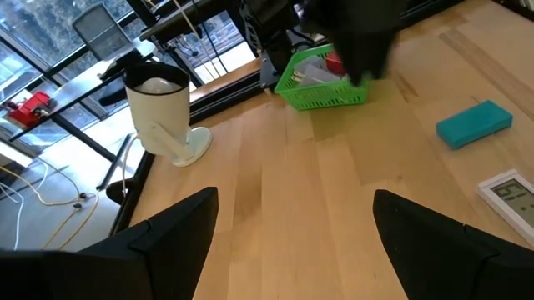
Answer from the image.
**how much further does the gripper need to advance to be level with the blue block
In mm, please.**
192

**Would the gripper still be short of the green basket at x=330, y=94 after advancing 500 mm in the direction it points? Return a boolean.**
false

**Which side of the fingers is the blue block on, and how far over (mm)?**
225 right

